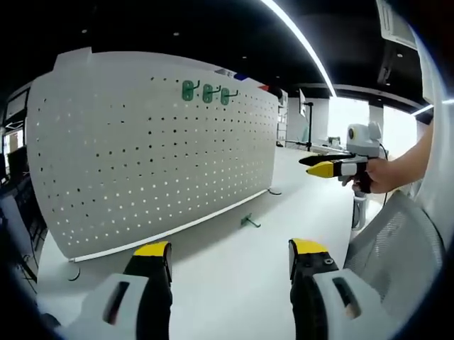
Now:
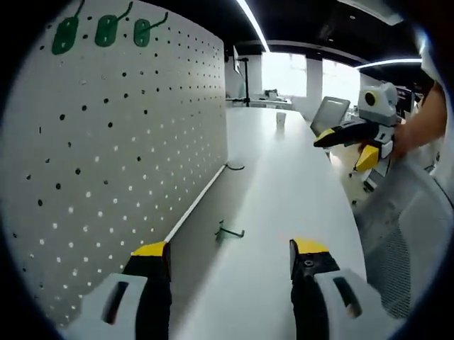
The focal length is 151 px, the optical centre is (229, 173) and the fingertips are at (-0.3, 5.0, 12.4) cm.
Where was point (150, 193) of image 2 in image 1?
[197, 187]
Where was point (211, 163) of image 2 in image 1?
[252, 185]
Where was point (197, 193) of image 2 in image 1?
[233, 202]
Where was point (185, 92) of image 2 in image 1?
[246, 133]
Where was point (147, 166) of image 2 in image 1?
[200, 171]
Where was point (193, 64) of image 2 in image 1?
[253, 116]
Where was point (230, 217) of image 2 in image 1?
[256, 215]
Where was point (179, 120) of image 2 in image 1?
[235, 149]
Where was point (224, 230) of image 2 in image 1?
[248, 220]
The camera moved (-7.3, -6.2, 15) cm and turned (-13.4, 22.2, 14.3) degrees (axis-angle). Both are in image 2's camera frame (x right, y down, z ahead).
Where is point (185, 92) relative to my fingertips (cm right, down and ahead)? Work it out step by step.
Match in image 1: (246, 133)
Lens distortion: too large to triangulate
Depth ≈ 21.4 cm
Right of the camera ≈ -7.1 cm
Down from the camera ≈ -13.3 cm
From the fingertips = (right, down, depth) - fingertips = (-7.1, -13.3, 21.4) - (-0.3, 5.0, 12.4) = (-6.8, -18.3, 9.0) cm
Between the fingers? no
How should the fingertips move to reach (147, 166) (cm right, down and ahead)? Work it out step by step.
Match in image 1: (200, 171)
Lens distortion: too large to triangulate
Depth ≈ 17.3 cm
Right of the camera ≈ -10.5 cm
Down from the camera ≈ -0.8 cm
From the fingertips = (right, down, depth) - fingertips = (-10.5, -0.8, 17.3) - (-0.3, 5.0, 12.4) = (-10.2, -5.8, 4.9) cm
Between the fingers? no
